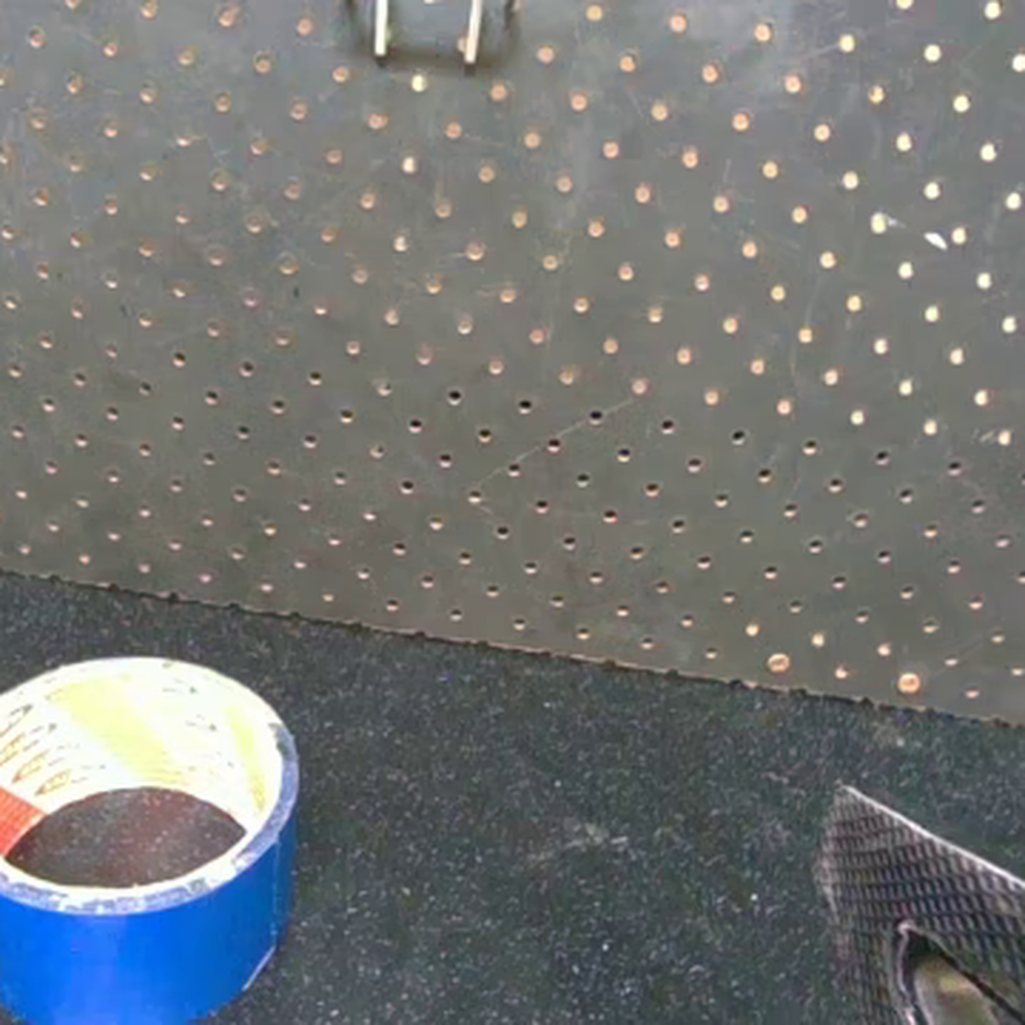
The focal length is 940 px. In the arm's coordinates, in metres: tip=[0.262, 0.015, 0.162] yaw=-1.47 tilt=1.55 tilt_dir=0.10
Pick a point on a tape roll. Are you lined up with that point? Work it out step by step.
Tape roll: pixel (146, 952)
Going straight down, the gripper lands: below the picture
Offset right in the picture ≈ -0.045 m
Offset up in the picture ≈ 0.065 m
Picture right, in the arm's axes = (cos(yaw), sin(yaw)) = (cos(-1.47), sin(-1.47)) = (0.101, -0.995)
Picture up, in the arm's axes = (-sin(yaw), cos(yaw)) = (0.995, 0.101)
Move = offset right · picture right + offset up · picture up = -0.045 · (0.101, -0.995) + 0.065 · (0.995, 0.101) = (0.060, 0.051) m
Target = tip + move = (0.262, 0.015) + (0.060, 0.051) = (0.322, 0.066) m
Length of the move = √(0.060² + 0.051²) = 0.079 m
Lined up (within 0.02 m)? 0.079 ≥ 0.02, so no
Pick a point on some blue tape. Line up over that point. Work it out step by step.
Blue tape: pixel (89, 955)
Going straight down, the gripper lands: below the picture
Offset right in the picture ≈ -0.056 m
Offset up in the picture ≈ 0.062 m
Picture right, in the arm's axes = (cos(yaw), sin(yaw)) = (cos(-1.47), sin(-1.47)) = (0.101, -0.995)
Picture up, in the arm's axes = (-sin(yaw), cos(yaw)) = (0.995, 0.101)
Move = offset right · picture right + offset up · picture up = -0.056 · (0.101, -0.995) + 0.062 · (0.995, 0.101) = (0.056, 0.062) m
Target = tip + move = (0.262, 0.015) + (0.056, 0.062) = (0.318, 0.077) m
Length of the move = √(0.056² + 0.062²) = 0.084 m
Lined up before the move (within 0.02 m)? 0.084 ≥ 0.02, so no
